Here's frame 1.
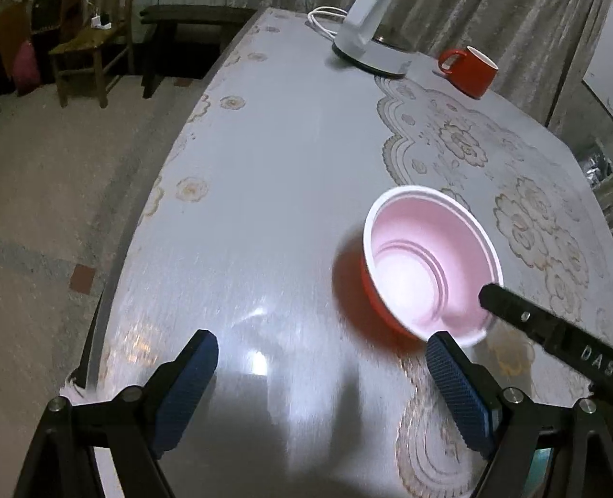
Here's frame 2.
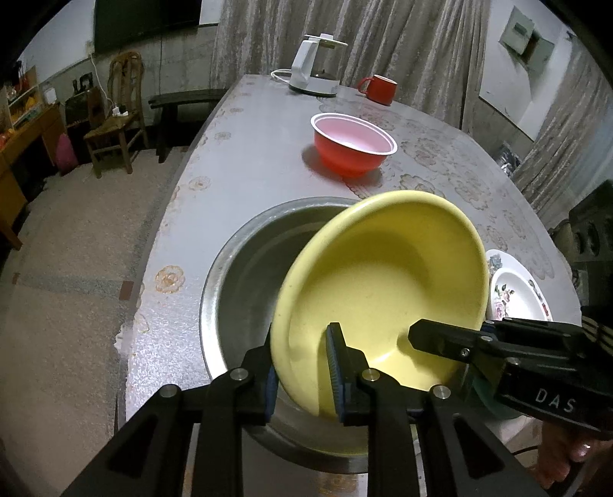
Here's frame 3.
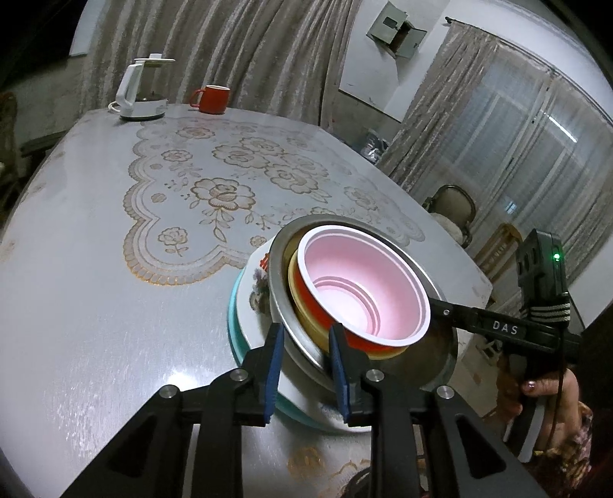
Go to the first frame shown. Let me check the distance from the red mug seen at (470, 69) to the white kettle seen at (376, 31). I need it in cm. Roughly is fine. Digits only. 23
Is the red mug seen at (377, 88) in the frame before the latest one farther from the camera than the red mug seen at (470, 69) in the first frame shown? Yes.
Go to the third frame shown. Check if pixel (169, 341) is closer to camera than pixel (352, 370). No.
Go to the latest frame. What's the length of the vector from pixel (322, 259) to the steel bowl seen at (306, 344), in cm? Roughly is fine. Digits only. 9
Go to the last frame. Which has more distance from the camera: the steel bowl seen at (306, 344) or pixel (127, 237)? pixel (127, 237)
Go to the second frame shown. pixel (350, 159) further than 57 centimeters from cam No.
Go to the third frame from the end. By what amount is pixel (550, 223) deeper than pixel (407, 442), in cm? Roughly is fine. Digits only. 18
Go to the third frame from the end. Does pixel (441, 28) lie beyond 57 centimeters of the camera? Yes.
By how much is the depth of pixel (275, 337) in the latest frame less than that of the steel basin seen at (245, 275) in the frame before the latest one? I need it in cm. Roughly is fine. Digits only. 3
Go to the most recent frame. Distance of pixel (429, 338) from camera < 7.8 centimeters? No.
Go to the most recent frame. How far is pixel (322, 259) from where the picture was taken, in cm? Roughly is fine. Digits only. 19
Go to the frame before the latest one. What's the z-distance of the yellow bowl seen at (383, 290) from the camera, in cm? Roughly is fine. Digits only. 13
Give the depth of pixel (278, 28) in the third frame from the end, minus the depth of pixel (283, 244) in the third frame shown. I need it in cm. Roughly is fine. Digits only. 23
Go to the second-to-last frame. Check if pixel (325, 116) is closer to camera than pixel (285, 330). No.
